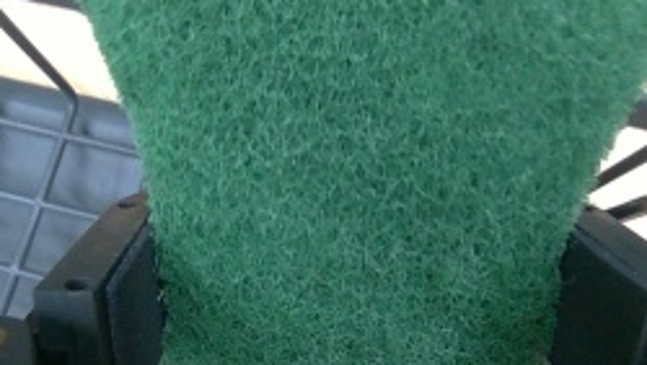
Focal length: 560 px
From the viewpoint of this photo, pixel (495, 187) is 3.1 inches away.
From pixel (405, 265) to pixel (495, 187) it is 0.6 inches.
Pixel (86, 314) lies at roughly 2.5 inches from the camera.
Pixel (86, 314) lies at a distance from pixel (267, 55) of about 1.6 inches.
Pixel (405, 265) has a depth from the camera of 3.2 inches.
The vector from pixel (122, 283) to pixel (304, 296) has a length of 1.0 inches.
